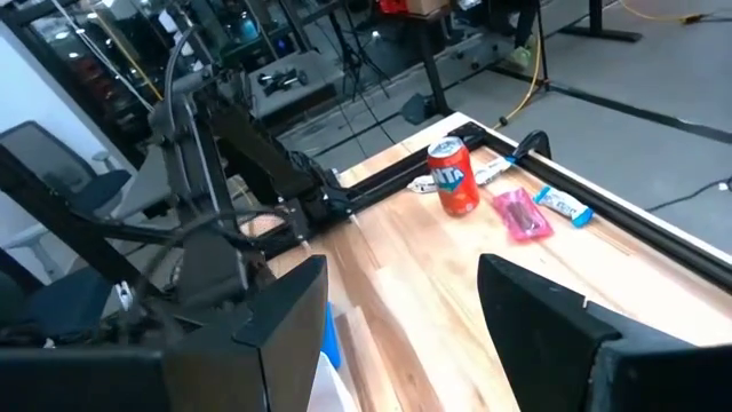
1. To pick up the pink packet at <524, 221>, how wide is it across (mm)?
55
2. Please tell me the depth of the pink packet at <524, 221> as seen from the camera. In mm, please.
560
